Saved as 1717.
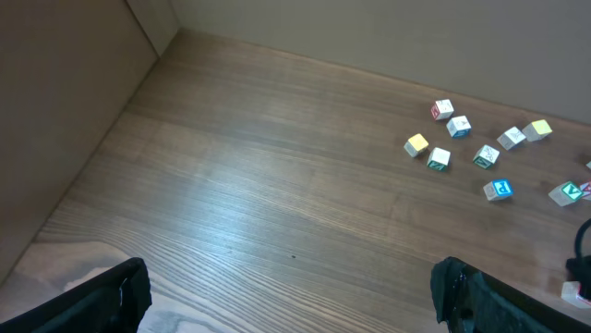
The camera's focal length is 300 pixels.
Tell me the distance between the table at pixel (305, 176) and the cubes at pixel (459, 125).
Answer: 0.327 m.
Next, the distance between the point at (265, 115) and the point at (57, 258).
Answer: 0.485 m.
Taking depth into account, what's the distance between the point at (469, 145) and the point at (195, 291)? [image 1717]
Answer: 0.603 m.
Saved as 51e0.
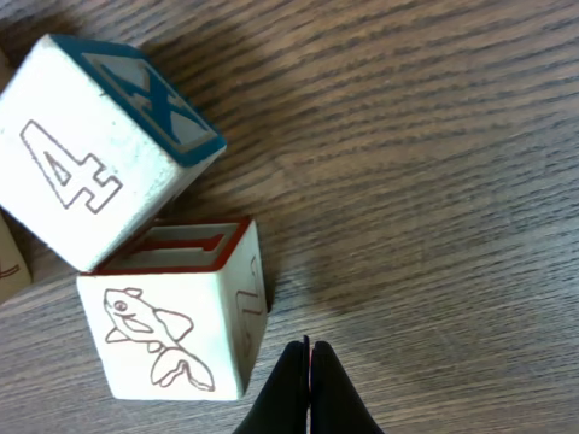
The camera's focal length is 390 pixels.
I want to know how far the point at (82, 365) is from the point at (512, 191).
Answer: 0.133 m.
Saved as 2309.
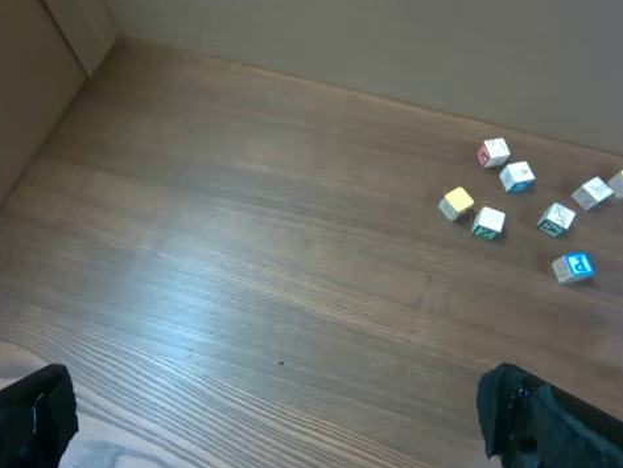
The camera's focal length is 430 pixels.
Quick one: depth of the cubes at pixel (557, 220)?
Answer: 0.591 m.
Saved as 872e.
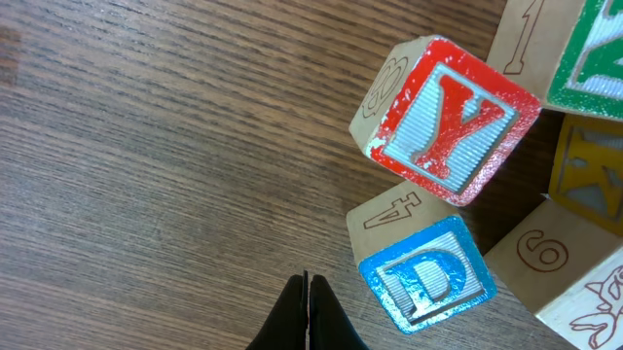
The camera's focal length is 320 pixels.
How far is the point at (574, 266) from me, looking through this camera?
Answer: 0.087 m.
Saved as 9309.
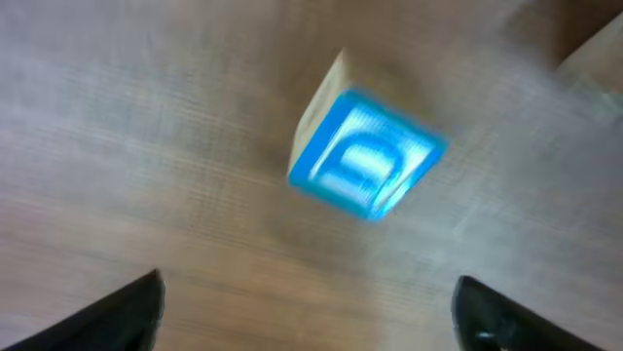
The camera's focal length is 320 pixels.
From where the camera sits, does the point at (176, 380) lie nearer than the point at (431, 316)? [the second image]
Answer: Yes.
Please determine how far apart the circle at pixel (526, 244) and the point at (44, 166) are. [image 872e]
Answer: 0.164 m.
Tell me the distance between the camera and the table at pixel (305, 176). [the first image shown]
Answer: 0.602 m.
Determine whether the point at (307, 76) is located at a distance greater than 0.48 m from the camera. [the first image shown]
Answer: Yes.
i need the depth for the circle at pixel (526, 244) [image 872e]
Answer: 0.103 m.
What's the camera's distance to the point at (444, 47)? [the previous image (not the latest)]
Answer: 0.065 m.
